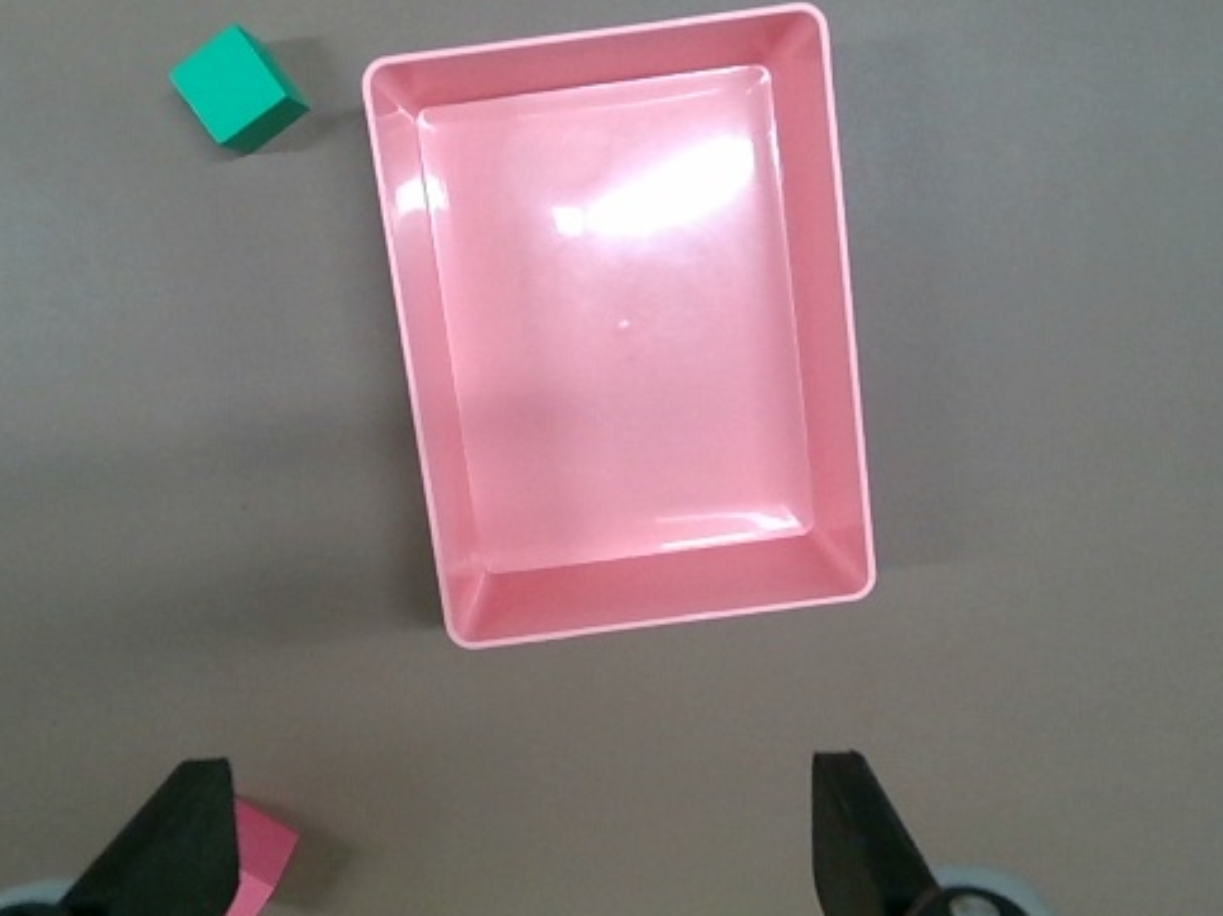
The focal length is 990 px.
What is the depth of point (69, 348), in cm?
61.9
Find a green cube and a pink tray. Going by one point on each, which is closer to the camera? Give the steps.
Green cube: pixel (232, 79), depth ≈ 54.6 cm
Pink tray: pixel (615, 204), depth ≈ 60.6 cm
Compare the depths: 54.6 < 60.6
Closer: green cube
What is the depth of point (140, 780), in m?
0.664
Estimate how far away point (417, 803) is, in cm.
66.8
